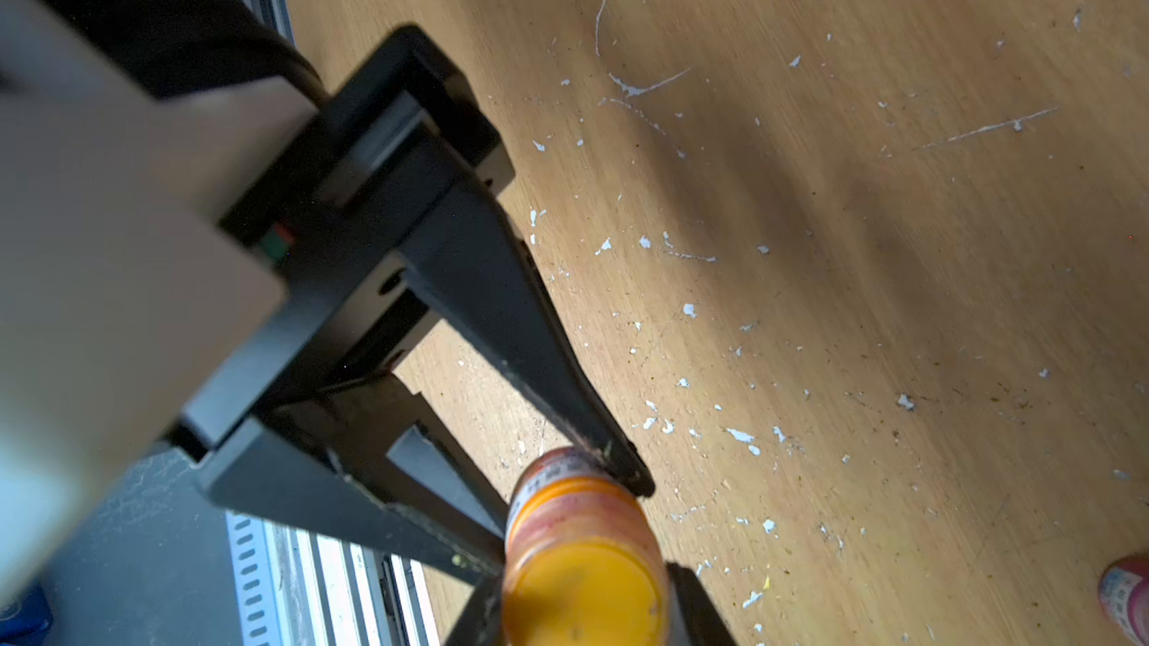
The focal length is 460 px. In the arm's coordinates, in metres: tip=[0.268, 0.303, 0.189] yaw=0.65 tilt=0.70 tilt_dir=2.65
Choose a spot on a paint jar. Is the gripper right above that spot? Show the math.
Paint jar: at (587, 597)
Going straight down, the gripper lands at: (573, 596)
Offset right in the image: about 0.008 m
Offset up in the image: about 0.005 m
Image right, in the arm's axes = (cos(yaw), sin(yaw)) = (cos(0.65), sin(0.65)) = (0.796, 0.605)
Image up, in the arm's axes = (-sin(yaw), cos(yaw)) = (-0.605, 0.796)
Move = offset right * image right + offset up * image up = 0.008 * (0.796, 0.605) + 0.005 * (-0.605, 0.796) = (0.003, 0.009) m
Target = tip + move = (0.268, 0.303) + (0.003, 0.009) = (0.271, 0.312) m
Length of the move = sqrt(0.003^2 + 0.009^2) = 0.009 m
Lined up (within 0.02 m)? 0.009 < 0.02, so yes
